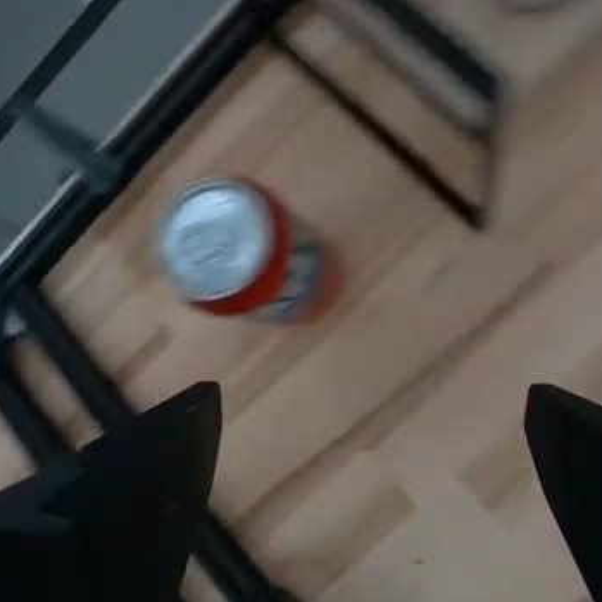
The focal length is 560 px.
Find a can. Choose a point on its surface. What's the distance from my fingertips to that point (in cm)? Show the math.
Where the fingertips would meet: pixel (380, 411), depth ≈ 11.0 cm
Can: pixel (242, 254), depth ≈ 23.6 cm
Ahead = object depth − fingertip depth = 23.6 − 11.0 = 12.6 cm
Right of the fingertips ≈ -4.6 cm
Down from the fingertips ≈ -4.4 cm
Straight-line distance = √(ahead² + right² + down²) = √(12.6² + (-4.6)² + (-4.4)²) = 14.1 cm
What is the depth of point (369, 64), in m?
0.36
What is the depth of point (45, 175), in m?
1.43
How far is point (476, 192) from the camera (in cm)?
33.3
